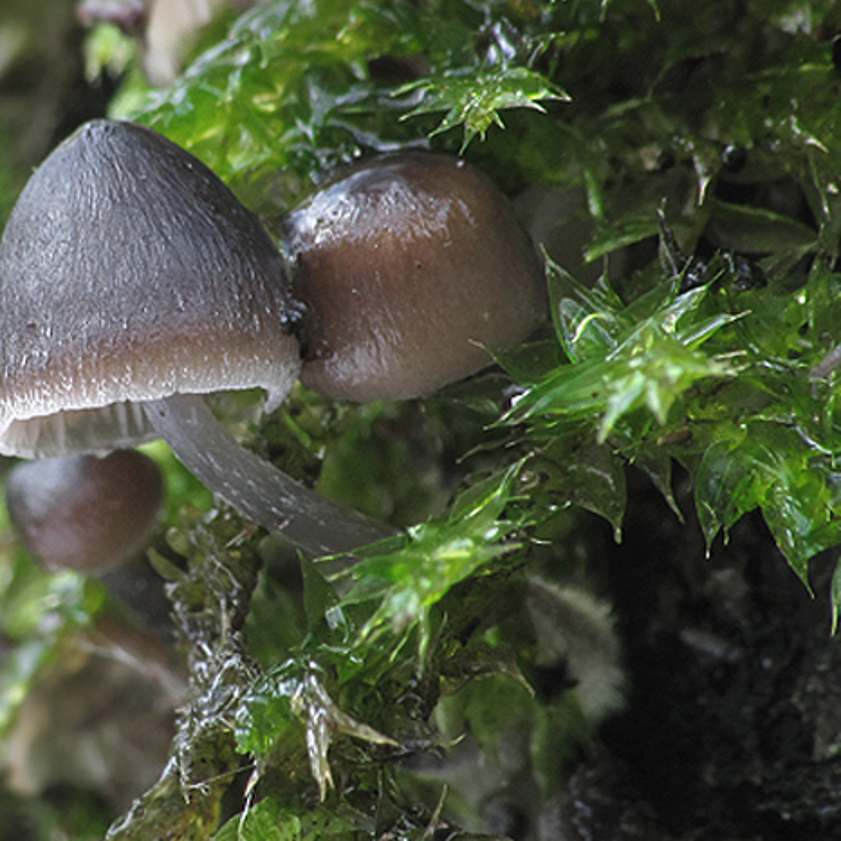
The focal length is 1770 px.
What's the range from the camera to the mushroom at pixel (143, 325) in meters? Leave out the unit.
0.078
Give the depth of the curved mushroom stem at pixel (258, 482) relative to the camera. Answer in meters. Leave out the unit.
0.088
